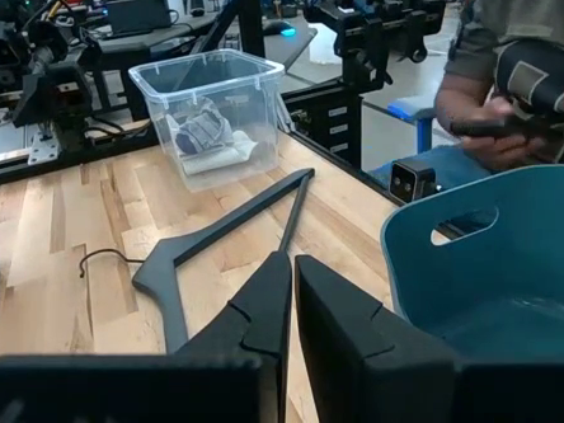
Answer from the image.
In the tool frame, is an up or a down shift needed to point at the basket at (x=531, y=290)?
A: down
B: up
A

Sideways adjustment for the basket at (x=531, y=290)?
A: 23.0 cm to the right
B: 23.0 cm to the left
A

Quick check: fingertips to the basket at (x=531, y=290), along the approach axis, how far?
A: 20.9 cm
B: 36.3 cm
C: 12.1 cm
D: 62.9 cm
A

